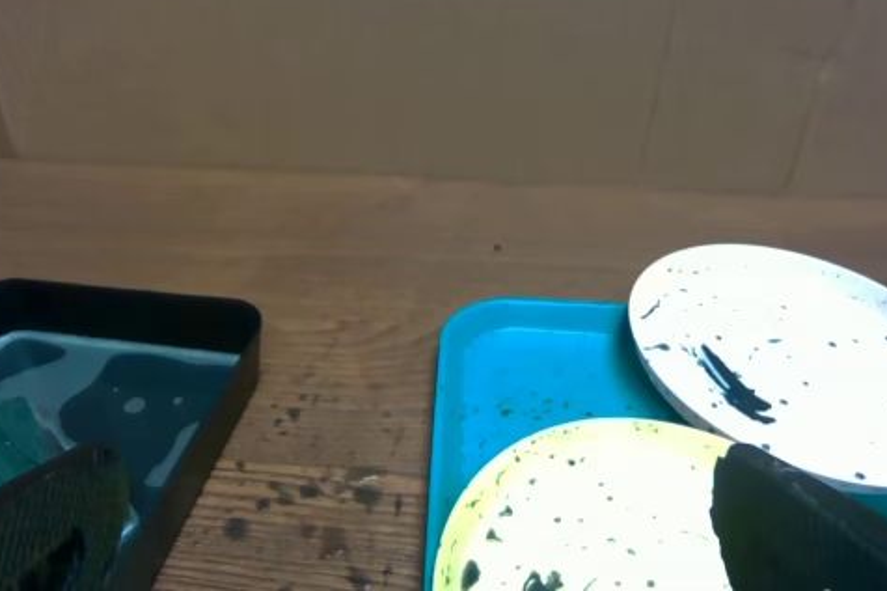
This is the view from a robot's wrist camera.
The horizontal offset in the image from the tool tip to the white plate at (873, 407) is 245 millimeters to the right.
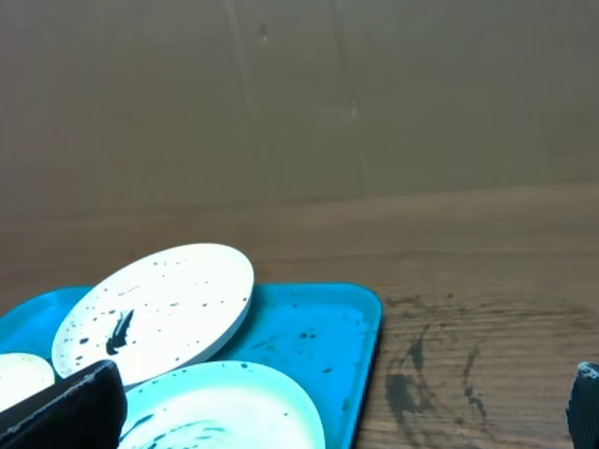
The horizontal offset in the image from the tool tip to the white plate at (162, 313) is 175 millimeters to the left.
